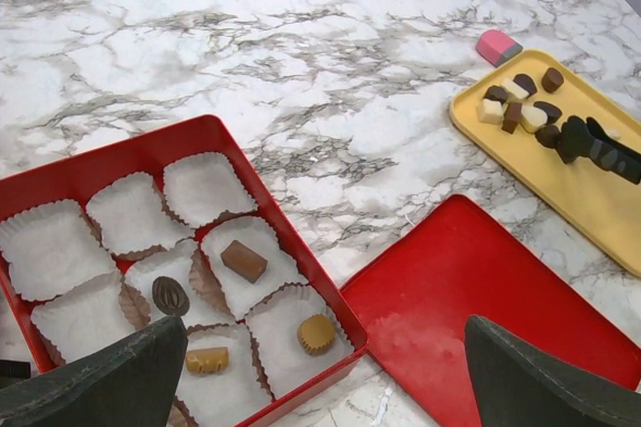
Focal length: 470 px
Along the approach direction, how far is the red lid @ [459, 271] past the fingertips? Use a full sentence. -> In the gripper's forward direction, the gap from the tips to the red lid @ [459, 271] measures 20.8 centimeters.
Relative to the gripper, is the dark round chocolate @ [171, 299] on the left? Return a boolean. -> True
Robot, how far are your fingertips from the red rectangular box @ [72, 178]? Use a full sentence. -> The red rectangular box @ [72, 178] is located 32.6 centimeters from the end effector's fingertips.
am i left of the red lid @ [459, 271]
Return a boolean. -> True
